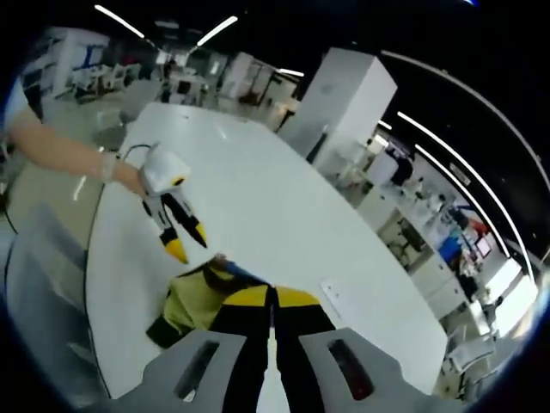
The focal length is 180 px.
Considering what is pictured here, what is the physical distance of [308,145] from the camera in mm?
2831

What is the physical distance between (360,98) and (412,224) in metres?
1.989

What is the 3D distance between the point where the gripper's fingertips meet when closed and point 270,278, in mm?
328

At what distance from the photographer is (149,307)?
9.64 inches

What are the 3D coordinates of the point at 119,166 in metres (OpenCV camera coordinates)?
(-0.269, -0.071, 0.232)

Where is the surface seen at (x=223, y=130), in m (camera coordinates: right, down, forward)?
(-0.331, -0.526, 1.150)

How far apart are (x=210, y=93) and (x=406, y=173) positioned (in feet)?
20.187

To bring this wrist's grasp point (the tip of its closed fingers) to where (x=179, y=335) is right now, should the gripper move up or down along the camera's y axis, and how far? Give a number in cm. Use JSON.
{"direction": "down", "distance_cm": 16.7}

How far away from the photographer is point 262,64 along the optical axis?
16.168ft

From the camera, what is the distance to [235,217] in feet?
1.803

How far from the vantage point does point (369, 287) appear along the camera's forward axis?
1.791ft

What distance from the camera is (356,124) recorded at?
2547mm

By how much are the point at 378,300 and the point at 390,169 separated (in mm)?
2055

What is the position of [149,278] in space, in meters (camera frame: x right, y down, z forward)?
(-0.250, 0.145, 0.289)

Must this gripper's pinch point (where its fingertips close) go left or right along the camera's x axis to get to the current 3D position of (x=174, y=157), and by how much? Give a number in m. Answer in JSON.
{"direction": "left", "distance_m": 0.168}

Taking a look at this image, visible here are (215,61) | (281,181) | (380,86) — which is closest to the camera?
(281,181)

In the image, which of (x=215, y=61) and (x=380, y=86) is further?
(x=215, y=61)

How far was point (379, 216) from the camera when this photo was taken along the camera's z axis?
6.716 feet

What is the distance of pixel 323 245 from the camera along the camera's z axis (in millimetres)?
626

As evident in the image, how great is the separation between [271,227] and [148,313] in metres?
0.438

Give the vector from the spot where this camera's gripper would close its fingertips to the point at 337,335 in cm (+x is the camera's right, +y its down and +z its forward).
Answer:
(1.4, -0.6, -7.4)

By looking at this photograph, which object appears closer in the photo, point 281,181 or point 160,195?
point 160,195

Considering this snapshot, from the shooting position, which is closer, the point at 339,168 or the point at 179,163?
the point at 179,163

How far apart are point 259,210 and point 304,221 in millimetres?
188

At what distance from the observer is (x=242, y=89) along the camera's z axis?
17.417 ft

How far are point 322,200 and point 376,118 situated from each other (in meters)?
2.869

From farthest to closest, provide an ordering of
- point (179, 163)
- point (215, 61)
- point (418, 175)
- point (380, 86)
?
point (418, 175) > point (215, 61) > point (380, 86) > point (179, 163)
